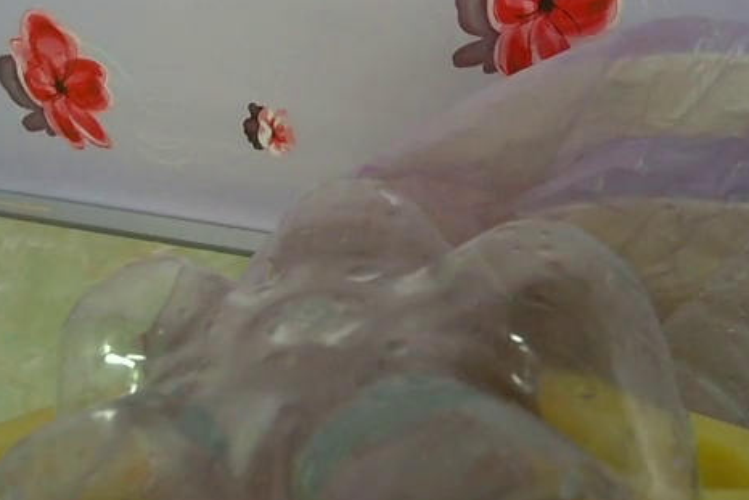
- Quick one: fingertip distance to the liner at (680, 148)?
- 13.7 cm.
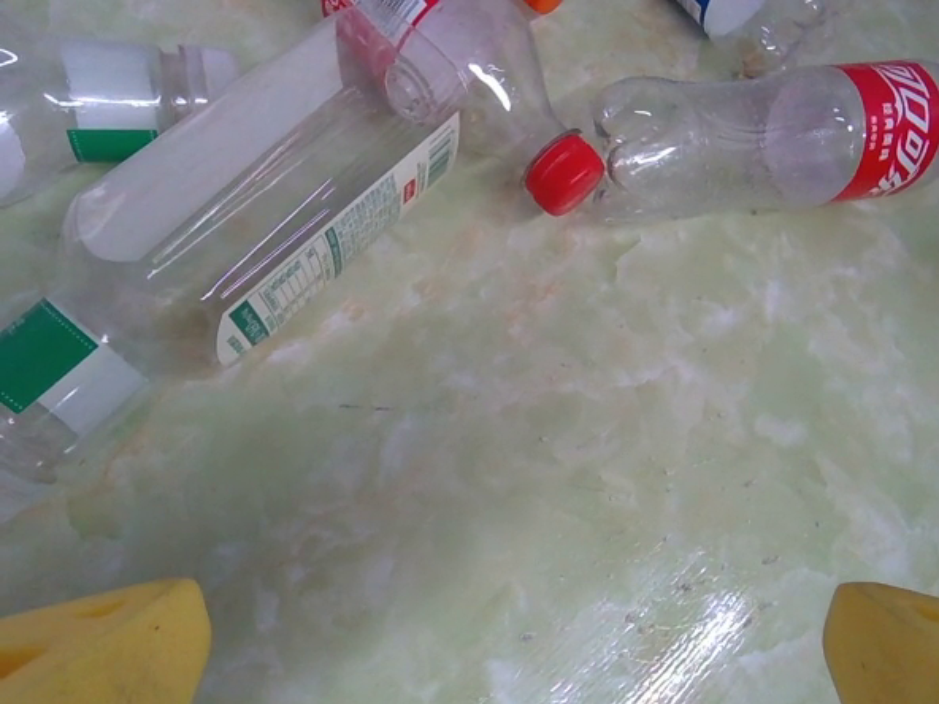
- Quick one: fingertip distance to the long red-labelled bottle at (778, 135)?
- 24.0 cm.
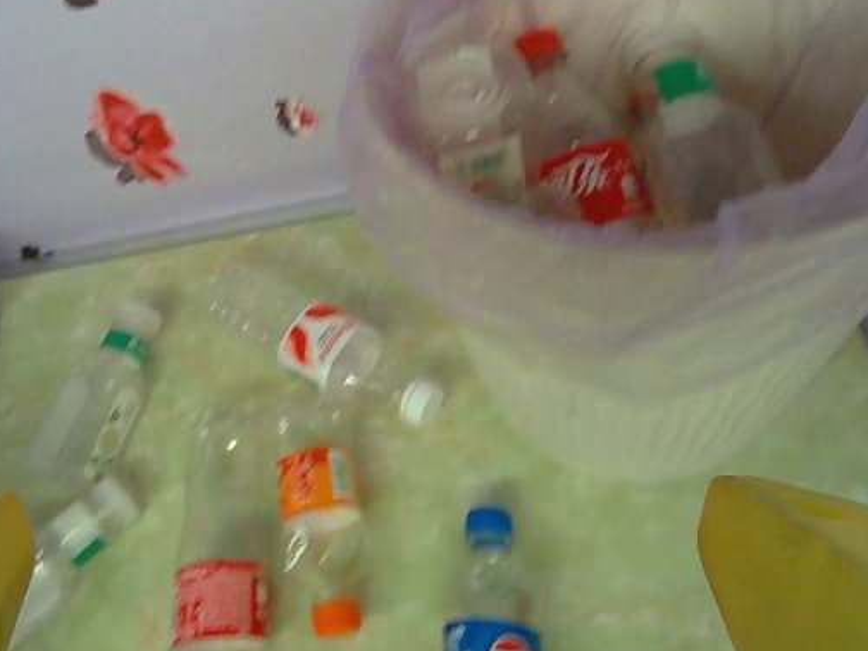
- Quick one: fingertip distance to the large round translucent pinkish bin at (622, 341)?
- 15.0 cm.
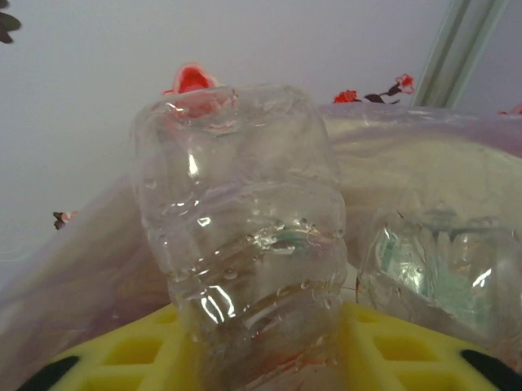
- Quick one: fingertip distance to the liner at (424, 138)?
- 15.2 cm.
